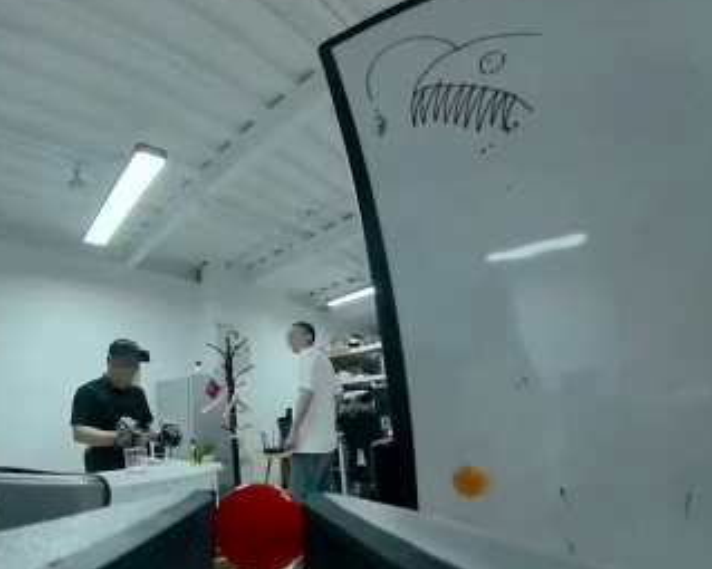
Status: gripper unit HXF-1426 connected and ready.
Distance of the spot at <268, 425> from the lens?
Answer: It's roughly 3.65m from the lens.
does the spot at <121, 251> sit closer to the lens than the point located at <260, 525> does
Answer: No
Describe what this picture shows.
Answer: A gripper holds a round red object in front of a large whiteboard, with two people standing in a white room behind it.
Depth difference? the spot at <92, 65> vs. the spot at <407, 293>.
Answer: 0.92m behind.
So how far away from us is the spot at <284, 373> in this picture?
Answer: About 4.09m.
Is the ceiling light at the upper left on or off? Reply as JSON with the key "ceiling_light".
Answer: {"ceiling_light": "on"}
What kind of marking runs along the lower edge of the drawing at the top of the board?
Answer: A tight black zigzag line runs along it, looking a bit like a row of teeth.
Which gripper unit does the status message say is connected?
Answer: HXF-1426
